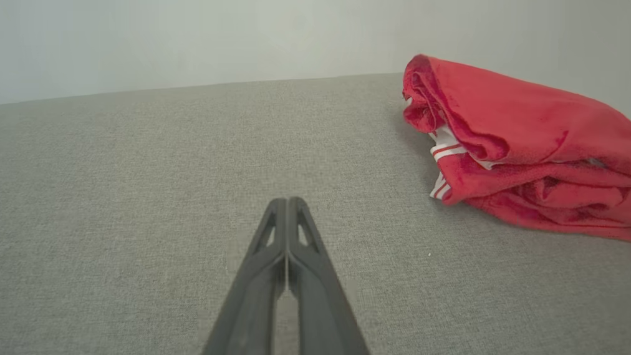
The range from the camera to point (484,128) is 0.22 meters.
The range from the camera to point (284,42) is 0.59 meters.
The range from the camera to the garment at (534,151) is 0.20 meters.
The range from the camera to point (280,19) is 0.57 meters.
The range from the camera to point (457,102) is 0.25 meters.
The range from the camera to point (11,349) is 0.15 meters.
